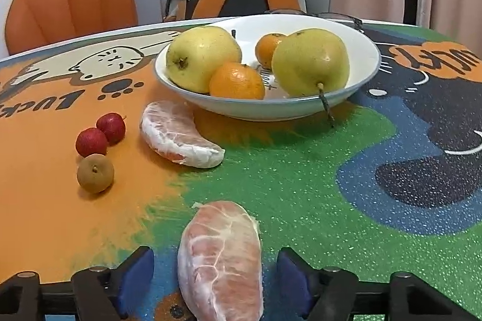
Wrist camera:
- required jaw opening for the small brown fruit seen at column 96, row 173 (centimeters): 2.7
- closer to camera (the small brown fruit seen at column 96, row 173 vs the white bowl): small brown fruit
